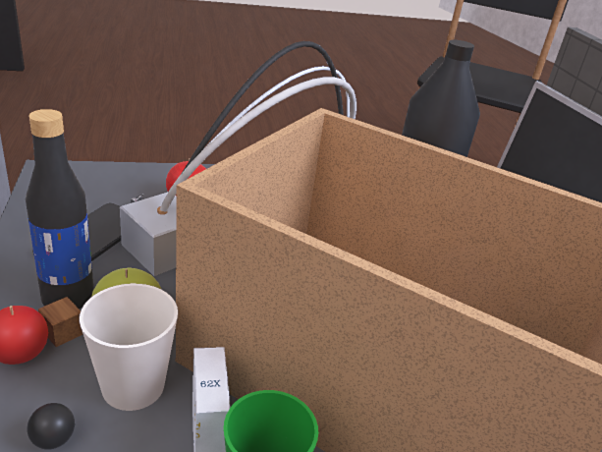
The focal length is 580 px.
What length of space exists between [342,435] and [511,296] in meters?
0.266

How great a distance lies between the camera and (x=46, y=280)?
0.651m

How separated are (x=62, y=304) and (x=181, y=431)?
0.657ft

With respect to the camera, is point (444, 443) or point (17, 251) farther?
point (17, 251)

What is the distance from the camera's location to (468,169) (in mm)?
630

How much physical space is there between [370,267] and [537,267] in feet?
0.920

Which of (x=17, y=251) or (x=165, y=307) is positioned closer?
(x=165, y=307)

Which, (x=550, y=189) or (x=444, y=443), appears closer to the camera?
(x=444, y=443)

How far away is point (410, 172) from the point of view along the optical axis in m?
0.668

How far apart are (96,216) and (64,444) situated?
37.3 cm

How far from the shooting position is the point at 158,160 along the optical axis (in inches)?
94.09

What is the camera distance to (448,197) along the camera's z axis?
65.7 cm

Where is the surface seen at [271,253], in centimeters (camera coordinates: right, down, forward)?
(-2.5, 2.3, 48.6)

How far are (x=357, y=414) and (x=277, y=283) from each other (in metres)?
0.137

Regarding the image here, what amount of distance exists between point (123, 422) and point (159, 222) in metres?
0.262

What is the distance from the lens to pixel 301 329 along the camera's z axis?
506mm

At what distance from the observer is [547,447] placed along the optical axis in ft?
1.385

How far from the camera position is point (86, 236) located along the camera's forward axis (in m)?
0.650

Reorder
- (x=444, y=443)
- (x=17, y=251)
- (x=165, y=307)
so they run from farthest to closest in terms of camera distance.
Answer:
1. (x=17, y=251)
2. (x=165, y=307)
3. (x=444, y=443)

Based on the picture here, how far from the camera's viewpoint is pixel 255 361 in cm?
55.8

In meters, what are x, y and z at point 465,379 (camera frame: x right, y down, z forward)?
(0.122, 0.115, 0.436)

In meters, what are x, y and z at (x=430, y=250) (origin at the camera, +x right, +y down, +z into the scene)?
(0.155, 0.029, 0.698)

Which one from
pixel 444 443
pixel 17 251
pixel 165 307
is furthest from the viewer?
pixel 17 251
